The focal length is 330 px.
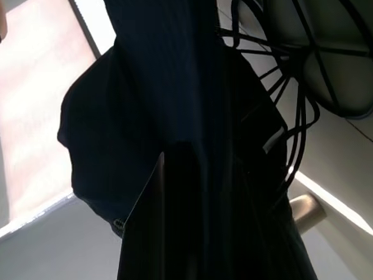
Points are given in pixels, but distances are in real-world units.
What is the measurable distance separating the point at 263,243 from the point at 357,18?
180 millimetres

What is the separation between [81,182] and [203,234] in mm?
137

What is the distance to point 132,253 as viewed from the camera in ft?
0.210

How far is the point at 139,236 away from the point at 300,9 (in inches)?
9.22

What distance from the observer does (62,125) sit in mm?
196

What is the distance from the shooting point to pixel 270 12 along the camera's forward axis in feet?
0.983

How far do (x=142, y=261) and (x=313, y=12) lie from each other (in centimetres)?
23.2

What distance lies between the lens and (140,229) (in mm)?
67

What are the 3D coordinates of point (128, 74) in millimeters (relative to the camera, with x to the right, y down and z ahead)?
(-29, -33, 161)

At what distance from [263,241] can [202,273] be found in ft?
0.045

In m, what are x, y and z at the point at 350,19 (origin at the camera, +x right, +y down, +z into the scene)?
(0.101, -0.074, 0.203)

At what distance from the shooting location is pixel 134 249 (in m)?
0.064

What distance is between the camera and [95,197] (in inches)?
7.31

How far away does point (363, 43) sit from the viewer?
0.207m

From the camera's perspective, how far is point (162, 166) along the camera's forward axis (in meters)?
0.078

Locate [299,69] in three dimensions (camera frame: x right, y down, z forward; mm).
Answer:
(101, -64, 299)

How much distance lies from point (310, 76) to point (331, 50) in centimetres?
5.6

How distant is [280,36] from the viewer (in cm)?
31.0
